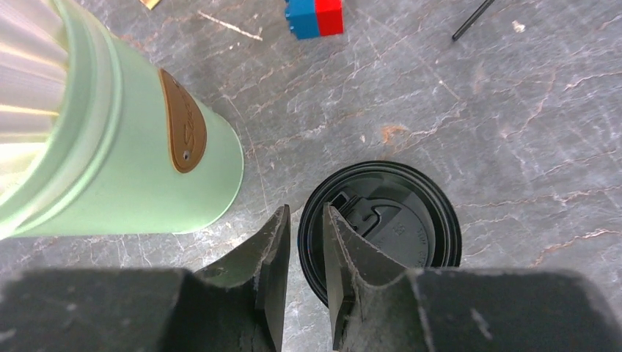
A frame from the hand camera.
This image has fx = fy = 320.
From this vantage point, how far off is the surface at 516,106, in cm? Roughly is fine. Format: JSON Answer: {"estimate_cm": 23}
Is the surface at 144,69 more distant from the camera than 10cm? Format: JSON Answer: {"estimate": true}
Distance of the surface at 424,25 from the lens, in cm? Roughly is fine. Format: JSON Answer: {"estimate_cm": 25}
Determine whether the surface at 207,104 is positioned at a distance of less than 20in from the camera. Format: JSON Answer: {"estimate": true}
